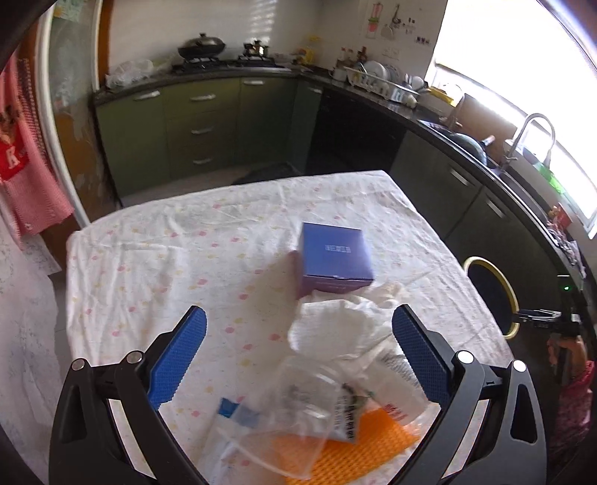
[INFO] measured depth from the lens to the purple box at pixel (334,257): 24 centimeters
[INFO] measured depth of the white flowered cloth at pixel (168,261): 26 centimeters
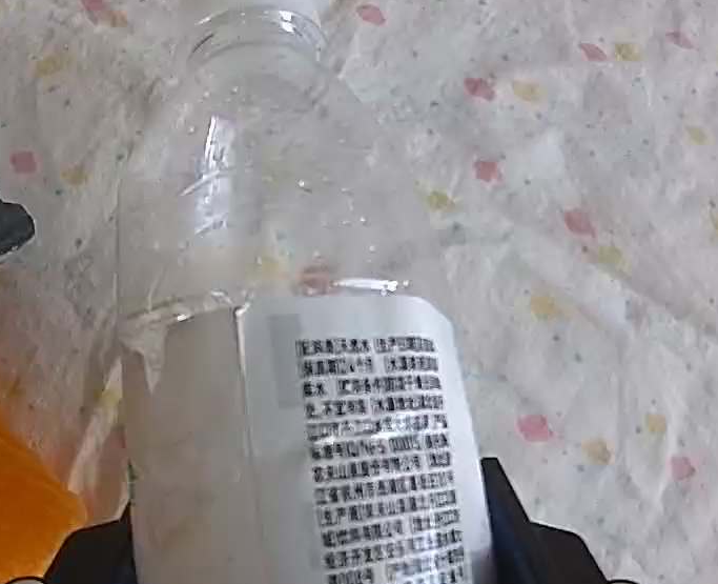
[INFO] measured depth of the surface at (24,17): 18 centimeters
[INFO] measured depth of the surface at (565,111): 19 centimeters
